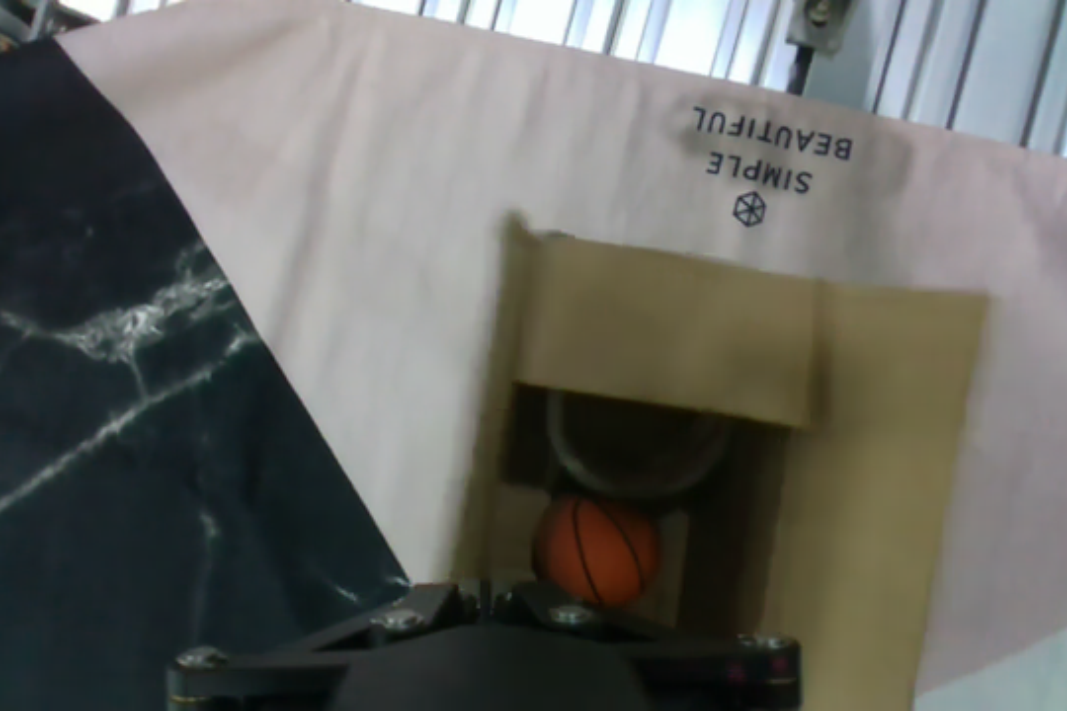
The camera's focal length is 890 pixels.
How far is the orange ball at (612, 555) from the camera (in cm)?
41.0
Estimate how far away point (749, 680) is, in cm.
11.7
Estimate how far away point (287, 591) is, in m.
0.467
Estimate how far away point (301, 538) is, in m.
0.468
